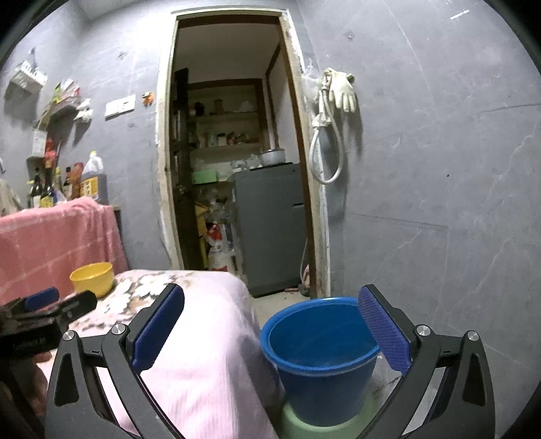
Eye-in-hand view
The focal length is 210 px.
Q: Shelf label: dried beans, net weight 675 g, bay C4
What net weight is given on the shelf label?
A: 675 g
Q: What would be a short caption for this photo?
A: Robot gripper facing a tub and doorway
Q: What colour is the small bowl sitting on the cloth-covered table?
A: The small bowl is yellow.
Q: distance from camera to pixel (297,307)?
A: About 19.2 in.
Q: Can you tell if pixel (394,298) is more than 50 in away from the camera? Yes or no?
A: No.
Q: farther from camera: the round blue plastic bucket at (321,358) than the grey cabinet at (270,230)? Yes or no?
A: No.
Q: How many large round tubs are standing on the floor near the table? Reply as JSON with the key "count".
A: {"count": 1}
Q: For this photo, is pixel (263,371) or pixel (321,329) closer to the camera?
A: I'd say pixel (263,371).
